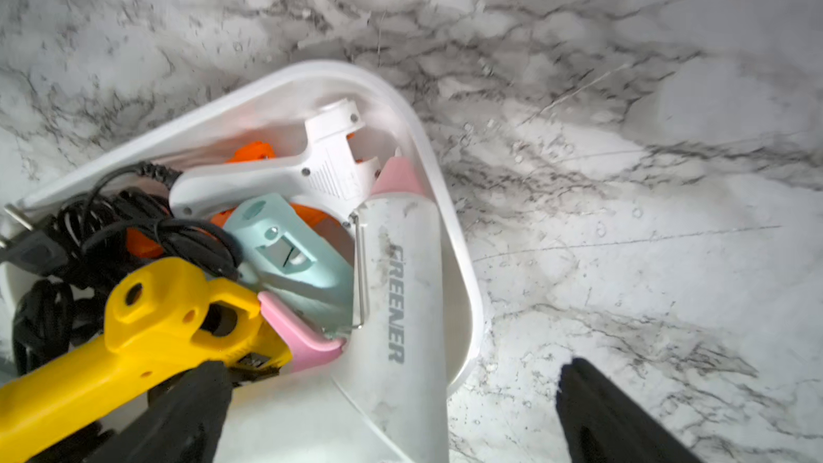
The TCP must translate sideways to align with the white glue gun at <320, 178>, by 4.0 cm to the left.
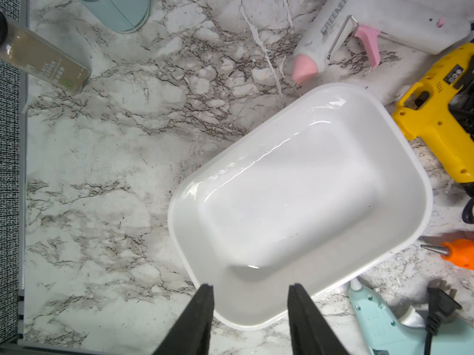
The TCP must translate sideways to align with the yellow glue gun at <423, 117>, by 18.4 cm to the right.
